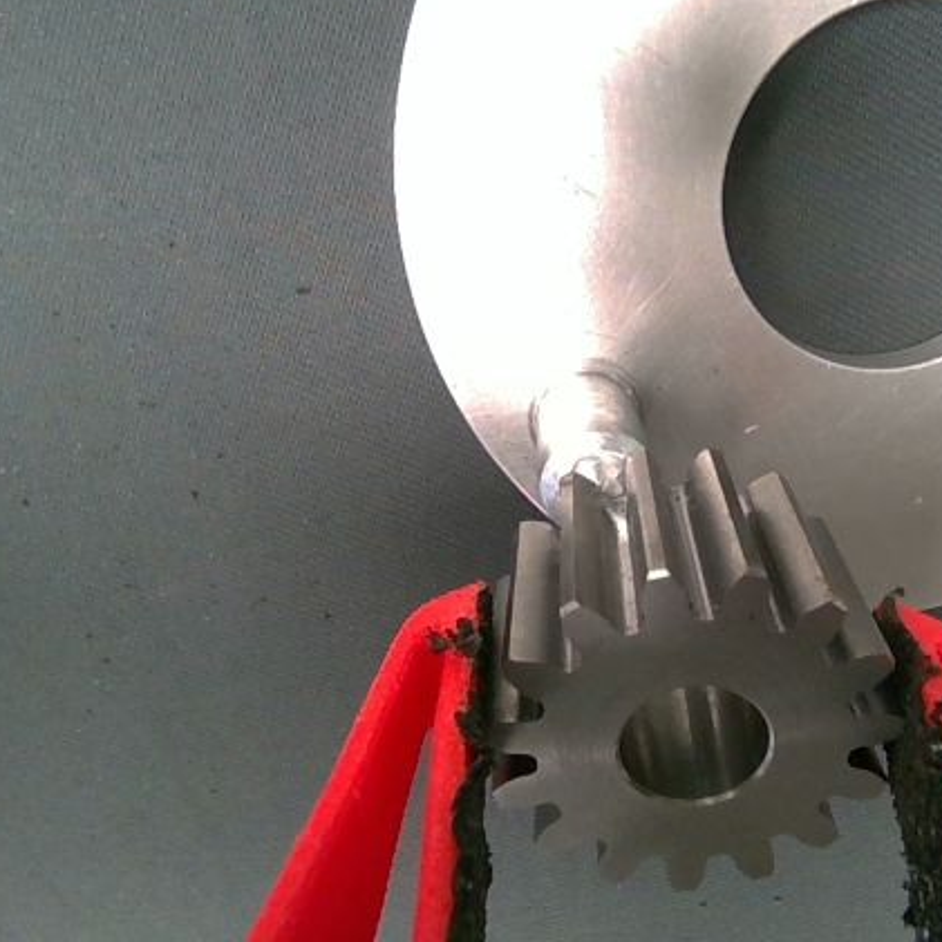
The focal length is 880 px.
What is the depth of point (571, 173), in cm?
11.5
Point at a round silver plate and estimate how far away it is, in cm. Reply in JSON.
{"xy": [605, 19], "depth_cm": 10.9}
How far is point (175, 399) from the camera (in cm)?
12.8
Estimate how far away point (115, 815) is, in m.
0.153
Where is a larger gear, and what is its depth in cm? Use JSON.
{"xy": [699, 661], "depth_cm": 8.0}
